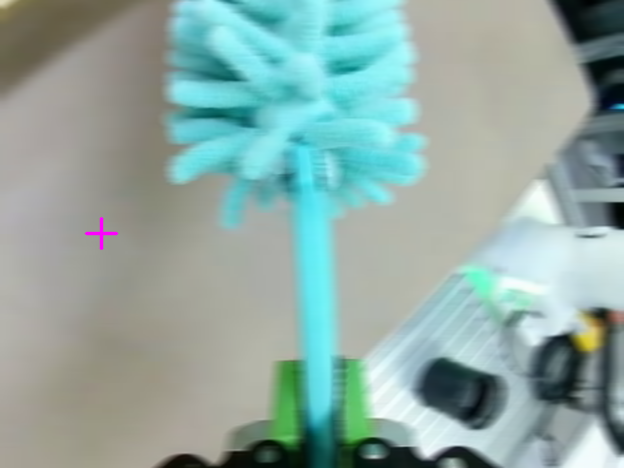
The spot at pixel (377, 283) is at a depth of 18.3 inches.
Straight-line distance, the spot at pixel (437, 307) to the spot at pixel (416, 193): 10.5 inches.
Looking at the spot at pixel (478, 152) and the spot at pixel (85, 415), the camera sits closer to the spot at pixel (85, 415).
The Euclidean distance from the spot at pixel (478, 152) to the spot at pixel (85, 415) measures 18.8 inches.
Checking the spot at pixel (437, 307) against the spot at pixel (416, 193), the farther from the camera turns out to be the spot at pixel (437, 307).
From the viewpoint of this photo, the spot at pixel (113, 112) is 13.9 inches away.
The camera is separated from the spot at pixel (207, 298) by 15.4 inches.
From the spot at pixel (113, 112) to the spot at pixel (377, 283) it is 11.3 inches.
